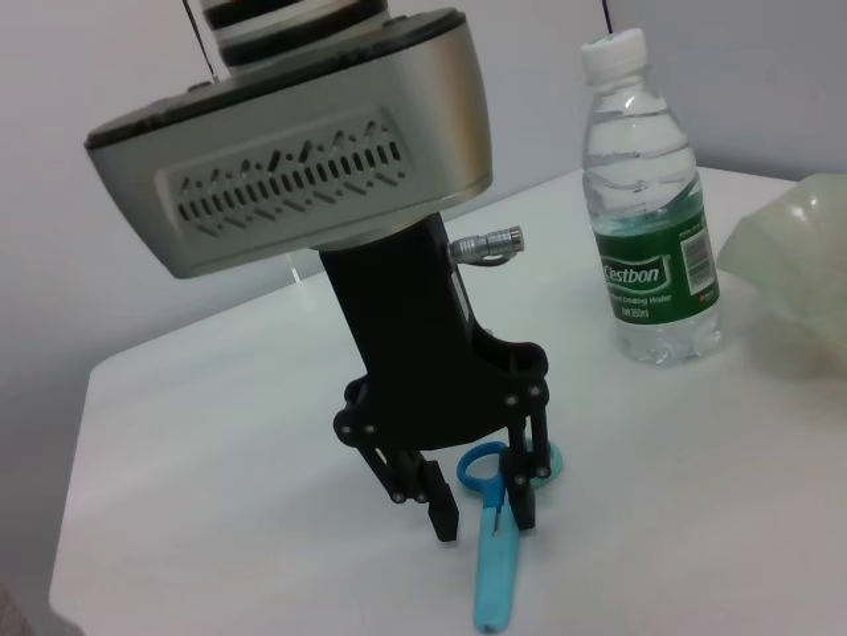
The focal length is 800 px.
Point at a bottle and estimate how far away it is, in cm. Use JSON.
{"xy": [649, 225], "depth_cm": 41.5}
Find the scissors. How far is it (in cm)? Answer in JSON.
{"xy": [499, 577], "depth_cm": 33.3}
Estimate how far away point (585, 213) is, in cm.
74.3
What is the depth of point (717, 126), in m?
0.75
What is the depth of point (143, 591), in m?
0.41
